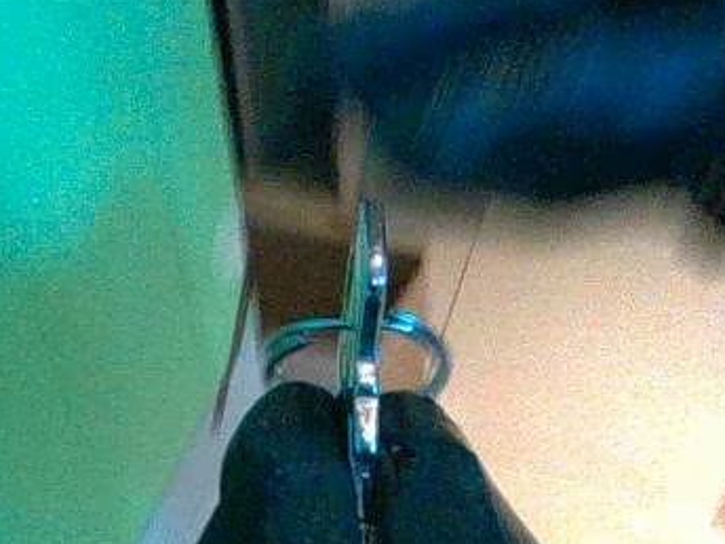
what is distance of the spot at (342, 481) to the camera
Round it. 3 inches
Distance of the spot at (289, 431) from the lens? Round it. 3 inches
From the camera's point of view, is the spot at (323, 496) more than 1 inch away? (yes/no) yes
